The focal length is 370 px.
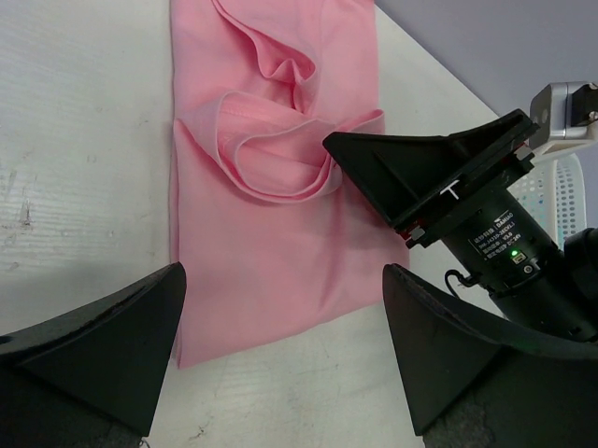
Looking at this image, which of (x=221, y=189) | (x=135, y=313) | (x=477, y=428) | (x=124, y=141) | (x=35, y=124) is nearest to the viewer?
(x=477, y=428)

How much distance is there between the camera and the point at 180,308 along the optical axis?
0.143m

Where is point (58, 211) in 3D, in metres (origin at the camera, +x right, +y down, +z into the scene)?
(-0.127, -0.009, 0.193)

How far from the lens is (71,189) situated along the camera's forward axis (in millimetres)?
197

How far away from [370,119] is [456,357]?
290 millimetres

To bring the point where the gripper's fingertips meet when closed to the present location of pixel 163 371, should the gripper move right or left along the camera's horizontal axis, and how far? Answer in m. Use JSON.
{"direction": "left", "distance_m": 0.041}

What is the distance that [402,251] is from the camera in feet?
1.163

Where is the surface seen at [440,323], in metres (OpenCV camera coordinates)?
(0.035, 0.023, 0.090)

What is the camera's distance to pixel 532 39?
447 mm

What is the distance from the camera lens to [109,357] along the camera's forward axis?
8.9 cm

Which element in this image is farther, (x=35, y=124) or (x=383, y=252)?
(x=383, y=252)

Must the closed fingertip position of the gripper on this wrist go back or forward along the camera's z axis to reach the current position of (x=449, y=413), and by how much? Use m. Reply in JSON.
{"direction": "back", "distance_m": 0.065}

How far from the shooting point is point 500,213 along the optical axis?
0.234 meters

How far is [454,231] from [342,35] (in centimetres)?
21.8

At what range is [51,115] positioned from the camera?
192mm

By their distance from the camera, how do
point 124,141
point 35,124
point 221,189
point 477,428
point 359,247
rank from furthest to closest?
point 359,247 > point 221,189 > point 124,141 > point 35,124 > point 477,428

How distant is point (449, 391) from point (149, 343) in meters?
0.086

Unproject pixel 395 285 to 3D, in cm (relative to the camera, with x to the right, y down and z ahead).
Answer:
(3.5, 2.0, 13.1)

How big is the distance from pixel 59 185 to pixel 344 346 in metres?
0.263

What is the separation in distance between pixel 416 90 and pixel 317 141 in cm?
23.0

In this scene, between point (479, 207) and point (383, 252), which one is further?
point (383, 252)

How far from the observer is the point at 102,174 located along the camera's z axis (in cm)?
20.8

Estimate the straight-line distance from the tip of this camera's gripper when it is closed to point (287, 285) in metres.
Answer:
0.144

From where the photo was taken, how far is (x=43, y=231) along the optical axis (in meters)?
0.188

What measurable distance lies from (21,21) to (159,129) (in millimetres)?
82

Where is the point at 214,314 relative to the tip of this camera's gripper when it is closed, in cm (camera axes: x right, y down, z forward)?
(-5.1, 4.1, 10.1)

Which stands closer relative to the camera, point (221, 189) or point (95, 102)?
point (95, 102)
